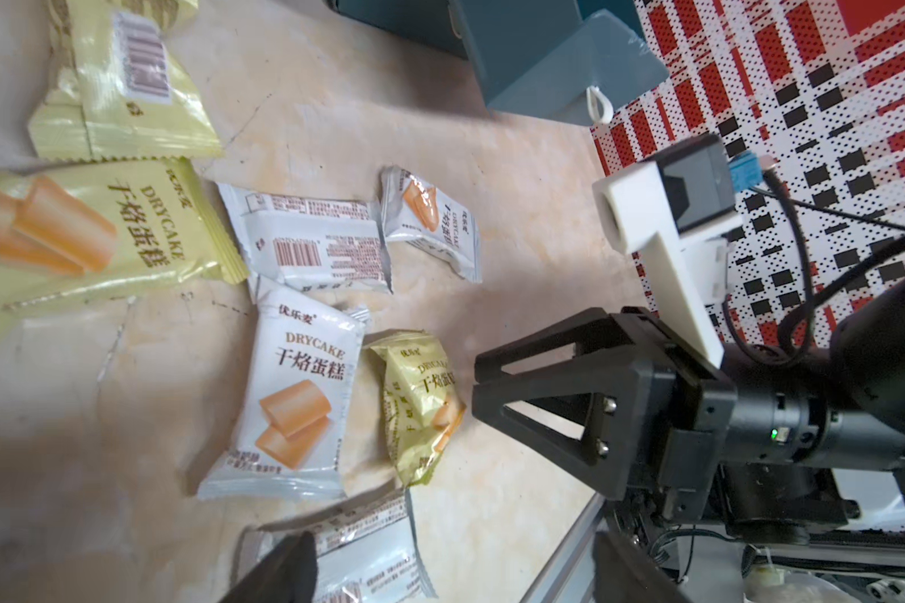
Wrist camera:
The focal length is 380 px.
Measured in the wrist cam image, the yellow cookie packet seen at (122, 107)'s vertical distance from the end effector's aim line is 9 cm up.
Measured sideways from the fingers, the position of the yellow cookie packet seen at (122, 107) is 12 cm to the left.
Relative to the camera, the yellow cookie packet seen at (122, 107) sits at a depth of 13 cm.
